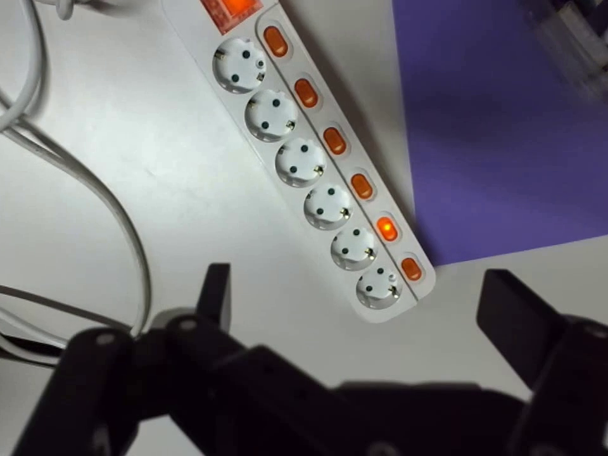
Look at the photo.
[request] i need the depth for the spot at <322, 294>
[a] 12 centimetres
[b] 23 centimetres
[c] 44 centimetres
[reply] c
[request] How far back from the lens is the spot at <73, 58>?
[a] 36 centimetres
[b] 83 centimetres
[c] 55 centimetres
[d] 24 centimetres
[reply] a
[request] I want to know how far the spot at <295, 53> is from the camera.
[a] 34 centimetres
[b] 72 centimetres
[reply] a
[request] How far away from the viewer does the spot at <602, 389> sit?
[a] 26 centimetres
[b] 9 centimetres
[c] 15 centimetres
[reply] b
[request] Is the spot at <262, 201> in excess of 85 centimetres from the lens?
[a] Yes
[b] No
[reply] b
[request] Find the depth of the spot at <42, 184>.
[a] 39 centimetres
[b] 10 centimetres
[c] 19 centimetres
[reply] a
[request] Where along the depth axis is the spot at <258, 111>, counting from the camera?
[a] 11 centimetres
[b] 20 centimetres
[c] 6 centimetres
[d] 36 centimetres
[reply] d
